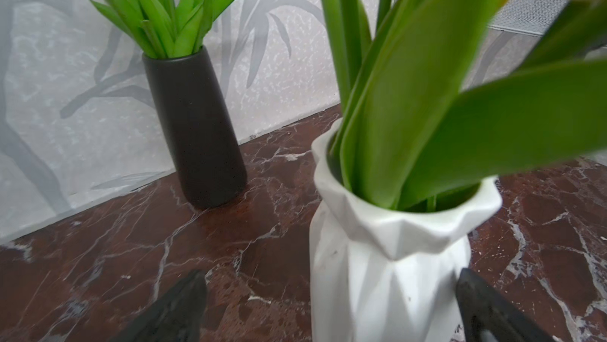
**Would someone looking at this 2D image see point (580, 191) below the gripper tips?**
no

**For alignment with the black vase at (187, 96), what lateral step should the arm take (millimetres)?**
left 168 mm

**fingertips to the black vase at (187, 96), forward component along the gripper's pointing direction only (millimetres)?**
roughly 232 mm

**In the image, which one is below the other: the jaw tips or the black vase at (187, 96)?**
the jaw tips

